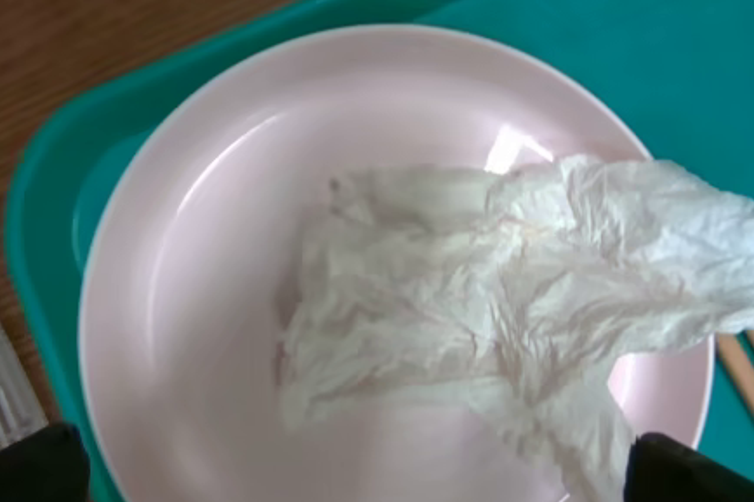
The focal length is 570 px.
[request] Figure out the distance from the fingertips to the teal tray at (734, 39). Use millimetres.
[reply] The teal tray at (734, 39) is 179 millimetres away.
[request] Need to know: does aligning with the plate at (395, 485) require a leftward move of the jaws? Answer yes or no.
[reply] No.
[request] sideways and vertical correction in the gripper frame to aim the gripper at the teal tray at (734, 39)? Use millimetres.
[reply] Shift 120 millimetres to the right and 56 millimetres up.
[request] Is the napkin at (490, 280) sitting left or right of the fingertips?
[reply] Hmm, right.
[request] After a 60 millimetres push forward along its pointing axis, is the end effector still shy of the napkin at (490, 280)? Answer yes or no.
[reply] Yes.
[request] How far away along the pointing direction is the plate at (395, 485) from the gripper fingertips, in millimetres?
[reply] I'd say 65 millimetres.
